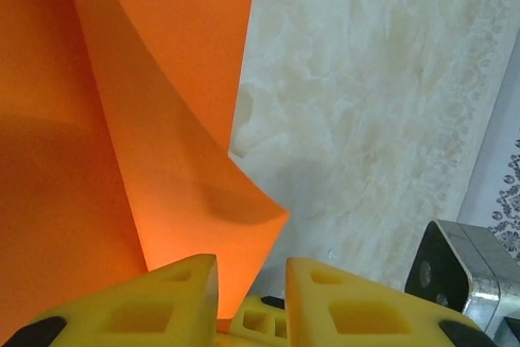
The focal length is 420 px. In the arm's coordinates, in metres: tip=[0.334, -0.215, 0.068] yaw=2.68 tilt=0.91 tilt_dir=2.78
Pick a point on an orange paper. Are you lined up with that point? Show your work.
Orange paper: at (56, 171)
Going straight down, the gripper lands at: (115, 201)
Error right in the image: about -0.014 m
Error up in the image: about 0.015 m
Image right, in the arm's axes = (cos(yaw), sin(yaw)) = (cos(2.68), sin(2.68)) = (-0.895, 0.445)
Image up, in the arm's axes = (-sin(yaw), cos(yaw)) = (-0.445, -0.895)
Move = error right * image right + error up * image up = -0.014 * (-0.895, 0.445) + 0.015 * (-0.445, -0.895) = (0.006, -0.020) m
New position = tip + move = (0.334, -0.215) + (0.006, -0.020) = (0.340, -0.235) m
Distance to move = sqrt(0.006^2 + (-0.020)^2) = 0.021 m
Lined up (within 0.02 m)? 0.021 >= 0.02, so no
